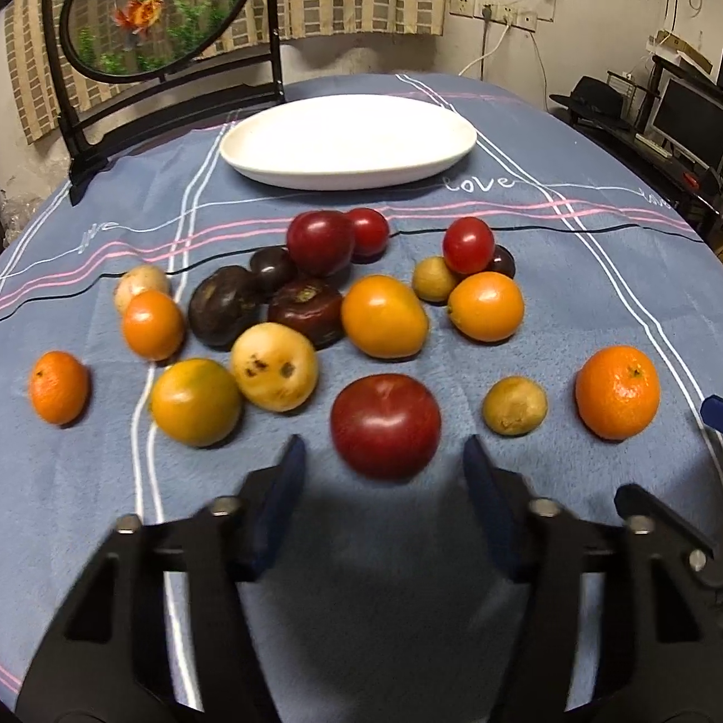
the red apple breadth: 3.9 cm
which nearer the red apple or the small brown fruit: the red apple
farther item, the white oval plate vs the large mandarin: the white oval plate
